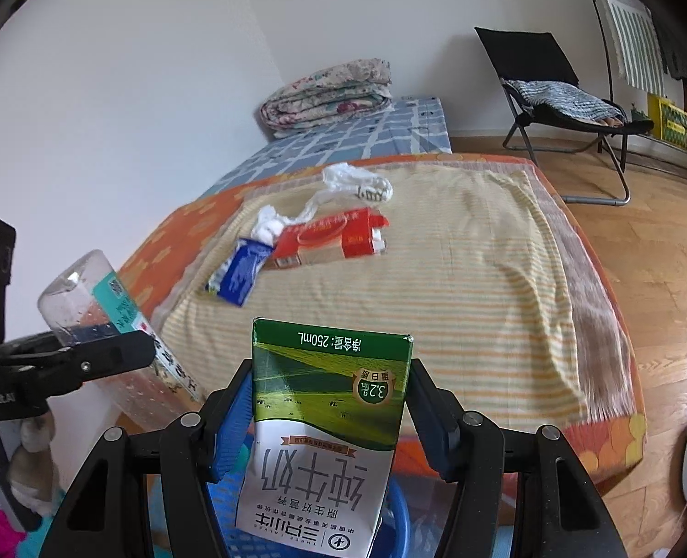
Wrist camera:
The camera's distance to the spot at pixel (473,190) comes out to 41.0 cm.
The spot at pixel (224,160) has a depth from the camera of 118.6 cm.
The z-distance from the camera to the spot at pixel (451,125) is 154.2 cm.
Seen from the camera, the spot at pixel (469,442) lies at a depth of 6.5 cm.
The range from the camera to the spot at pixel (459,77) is 129.9 cm.
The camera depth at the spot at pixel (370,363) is 9.7 cm.
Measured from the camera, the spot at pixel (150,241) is 77.0 cm away.
